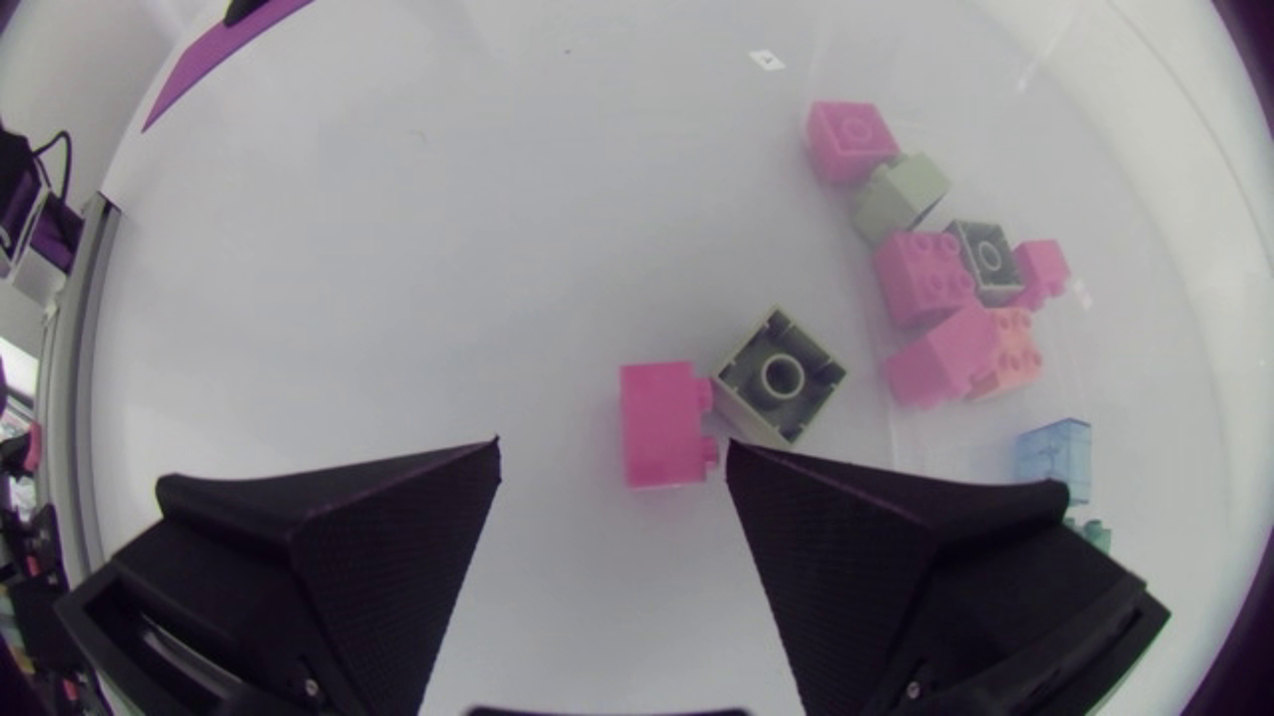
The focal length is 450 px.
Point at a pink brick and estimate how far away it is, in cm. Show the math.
Location: (665, 396)
Opposite edges: (665, 365), (672, 484)
Apparent size = √((672 − 665)² + (484 − 365)²) = 119 px
Real size ≈ 3.0 cm
Distance from the camera = focal length × real size ÷ apparent size = 450 × 3.0 ÷ 119 = 11.3 cm
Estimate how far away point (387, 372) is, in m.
0.148
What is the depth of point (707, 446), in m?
0.109
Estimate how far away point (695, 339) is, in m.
0.150
